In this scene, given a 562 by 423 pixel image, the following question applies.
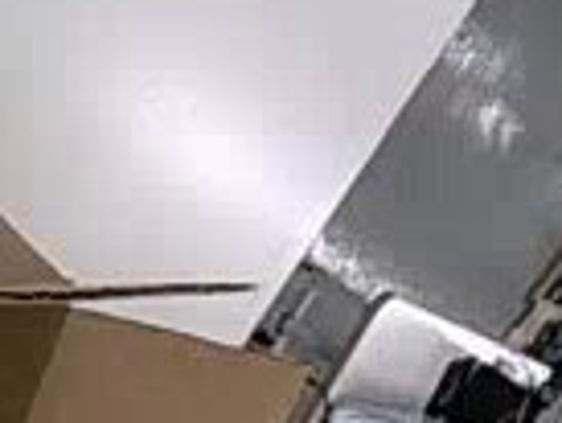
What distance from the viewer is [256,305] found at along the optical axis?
0.592m

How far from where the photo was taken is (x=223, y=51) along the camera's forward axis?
459 mm

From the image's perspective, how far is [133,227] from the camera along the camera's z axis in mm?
470

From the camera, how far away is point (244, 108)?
49.2 cm

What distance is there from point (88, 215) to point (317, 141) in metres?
0.171

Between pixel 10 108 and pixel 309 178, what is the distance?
0.232 meters

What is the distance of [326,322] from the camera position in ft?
8.796

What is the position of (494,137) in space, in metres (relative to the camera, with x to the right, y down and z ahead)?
(0.757, -0.258, 3.136)

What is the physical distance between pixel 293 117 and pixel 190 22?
0.367 feet

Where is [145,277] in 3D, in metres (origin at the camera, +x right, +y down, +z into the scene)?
(-0.074, 0.037, 0.494)

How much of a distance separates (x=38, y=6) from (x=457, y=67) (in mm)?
2412

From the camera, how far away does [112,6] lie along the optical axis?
394 millimetres

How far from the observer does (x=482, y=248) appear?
3562 mm

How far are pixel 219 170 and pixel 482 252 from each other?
10.503ft

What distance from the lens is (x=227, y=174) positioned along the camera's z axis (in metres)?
0.508

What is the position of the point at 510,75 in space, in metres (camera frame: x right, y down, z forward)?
(0.771, -0.450, 2.976)

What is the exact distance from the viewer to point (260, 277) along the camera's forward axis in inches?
22.82
